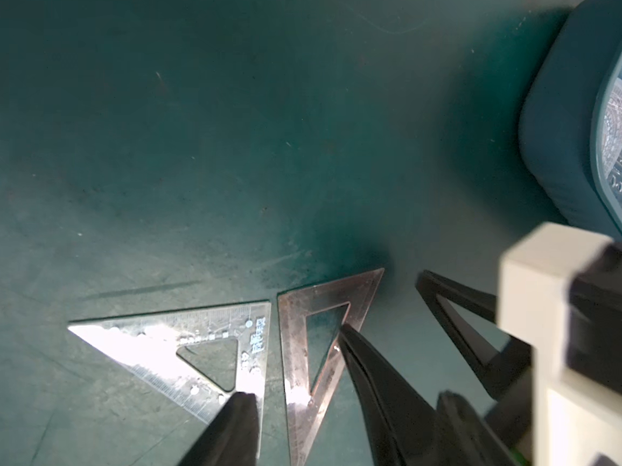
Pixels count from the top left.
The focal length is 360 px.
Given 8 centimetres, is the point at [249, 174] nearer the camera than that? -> No
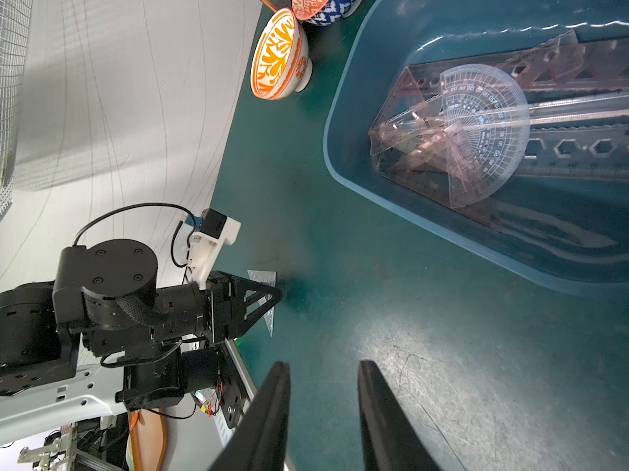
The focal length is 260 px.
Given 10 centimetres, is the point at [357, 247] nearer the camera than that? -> No
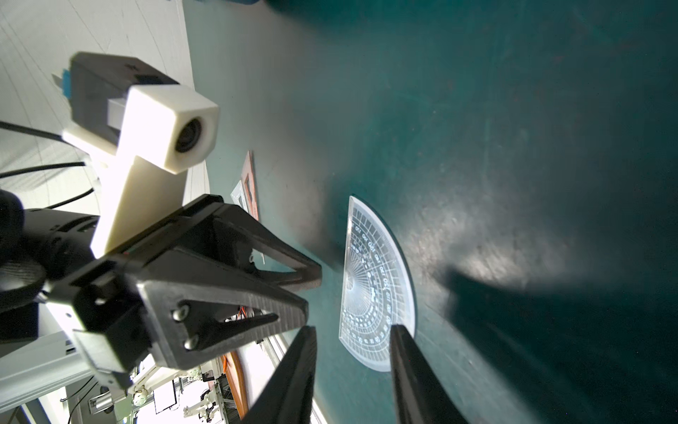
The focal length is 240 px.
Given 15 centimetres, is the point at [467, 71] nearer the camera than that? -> Yes
